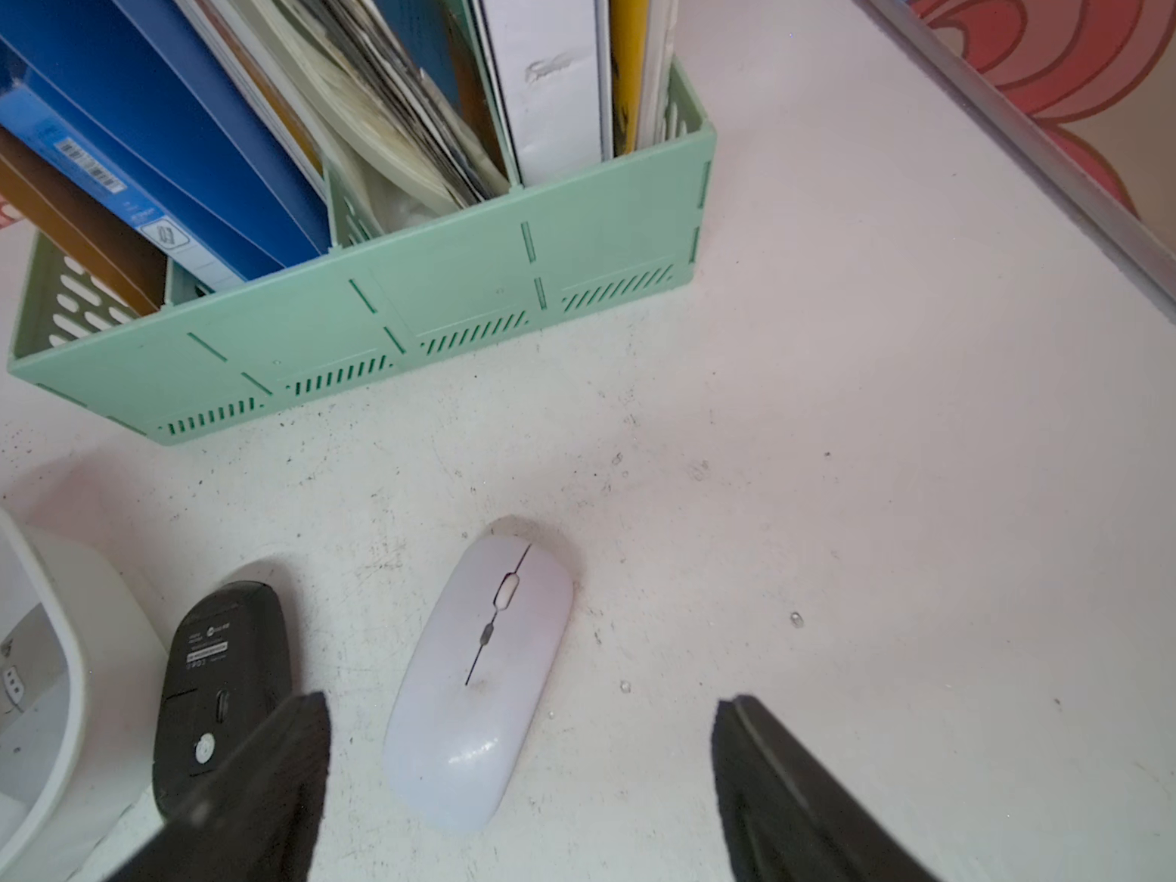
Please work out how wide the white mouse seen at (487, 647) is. My estimate is 57 millimeters.
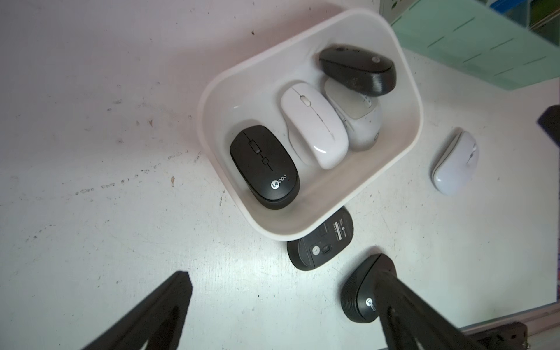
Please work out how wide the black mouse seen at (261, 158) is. My estimate is 56 millimeters.
